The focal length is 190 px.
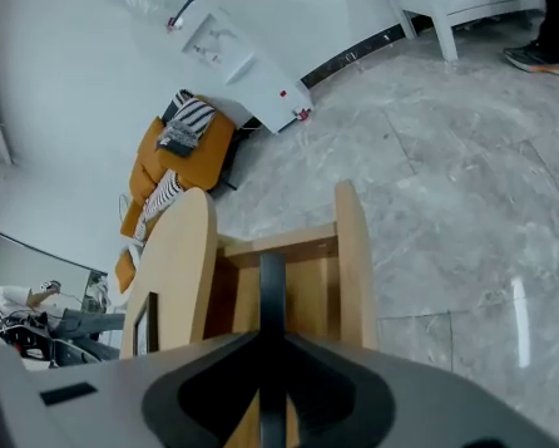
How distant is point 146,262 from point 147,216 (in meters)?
1.395

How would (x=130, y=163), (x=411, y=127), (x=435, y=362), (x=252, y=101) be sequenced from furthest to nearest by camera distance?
(x=130, y=163)
(x=252, y=101)
(x=411, y=127)
(x=435, y=362)

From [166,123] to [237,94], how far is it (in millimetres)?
777

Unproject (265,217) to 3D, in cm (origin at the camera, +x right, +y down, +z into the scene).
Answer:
(-7.1, -3.1, 92.4)

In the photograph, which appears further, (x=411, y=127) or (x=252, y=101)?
(x=252, y=101)

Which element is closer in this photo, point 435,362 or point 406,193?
point 435,362

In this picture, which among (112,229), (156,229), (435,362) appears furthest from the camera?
(112,229)

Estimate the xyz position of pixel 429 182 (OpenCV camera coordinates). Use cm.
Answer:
(43.9, -13.0, 47.6)

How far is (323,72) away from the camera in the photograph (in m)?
1.080

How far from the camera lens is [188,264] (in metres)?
0.228

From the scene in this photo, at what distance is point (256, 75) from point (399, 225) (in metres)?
0.960

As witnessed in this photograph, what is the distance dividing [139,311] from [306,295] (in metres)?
0.308

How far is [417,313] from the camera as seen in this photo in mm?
369

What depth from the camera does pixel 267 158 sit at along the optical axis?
1.151 metres

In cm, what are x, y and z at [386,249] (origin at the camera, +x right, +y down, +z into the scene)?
(30.2, 6.6, 49.1)

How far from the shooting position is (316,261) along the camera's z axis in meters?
0.236

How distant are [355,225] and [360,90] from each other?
1032 millimetres

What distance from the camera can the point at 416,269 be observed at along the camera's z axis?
0.416m

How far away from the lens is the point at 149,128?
1.298m

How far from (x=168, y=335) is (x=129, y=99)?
1830mm

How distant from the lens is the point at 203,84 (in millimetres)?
1151

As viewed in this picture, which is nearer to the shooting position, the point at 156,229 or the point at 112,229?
the point at 156,229

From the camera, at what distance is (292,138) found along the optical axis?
3.452 feet
